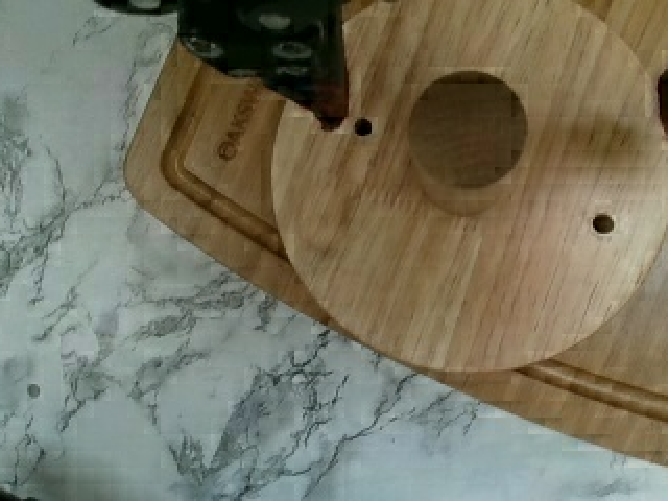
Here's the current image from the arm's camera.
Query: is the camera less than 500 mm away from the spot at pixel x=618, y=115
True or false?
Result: true
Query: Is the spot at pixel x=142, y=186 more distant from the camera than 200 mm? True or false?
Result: true
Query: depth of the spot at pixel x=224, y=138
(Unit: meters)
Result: about 0.271 m
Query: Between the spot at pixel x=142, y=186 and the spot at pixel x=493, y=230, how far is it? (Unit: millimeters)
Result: about 148 mm
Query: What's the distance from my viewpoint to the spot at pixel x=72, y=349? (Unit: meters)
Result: about 0.302 m
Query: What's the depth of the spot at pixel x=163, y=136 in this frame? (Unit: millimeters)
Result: about 276 mm
